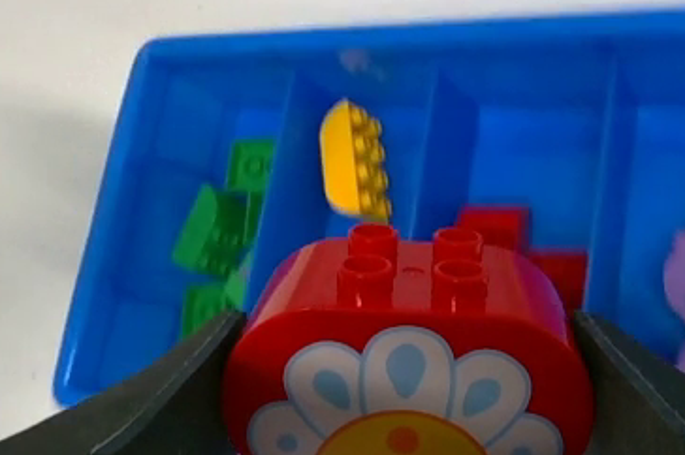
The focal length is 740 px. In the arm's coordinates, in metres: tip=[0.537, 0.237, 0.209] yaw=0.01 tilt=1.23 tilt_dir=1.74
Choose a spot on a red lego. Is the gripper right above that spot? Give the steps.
Red lego: at (407, 376)
Where the gripper would land: (408, 330)
Gap right in the picture ≈ 0.012 m
Gap up in the picture ≈ -0.013 m
Picture right, in the arm's axes = (cos(yaw), sin(yaw)) = (cos(0.01), sin(0.01)) = (1.000, 0.010)
Picture up, in the arm's axes = (-sin(yaw), cos(yaw)) = (-0.010, 1.000)
Move = gap right · picture right + gap up · picture up = 0.012 · (1.000, 0.010) + (-0.013) · (-0.010, 1.000) = (0.012, -0.013) m
Target = tip + move = (0.537, 0.237) + (0.012, -0.013) = (0.549, 0.224) m
Length of the move = √(0.012² + (-0.013)²) = 0.018 m
Lined up (within 0.02 m)? 0.018 < 0.02, so yes
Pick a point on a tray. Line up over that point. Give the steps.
Tray: at (174, 76)
Where the gripper would land: (408, 330)
Gap right in the picture ≈ -0.213 m
Gap up in the picture ≈ 0.188 m
Picture right, in the arm's axes = (cos(yaw), sin(yaw)) = (cos(0.01), sin(0.01)) = (1.000, 0.010)
Picture up, in the arm's axes = (-sin(yaw), cos(yaw)) = (-0.010, 1.000)
Move = gap right · picture right + gap up · picture up = -0.213 · (1.000, 0.010) + 0.188 · (-0.010, 1.000) = (-0.215, 0.186) m
Target = tip + move = (0.537, 0.237) + (-0.215, 0.186) = (0.322, 0.423) m
Length of the move = √((-0.215)² + 0.186²) = 0.284 m
Lined up to begin with (within 0.02 m)? 0.284 ≥ 0.02, so no
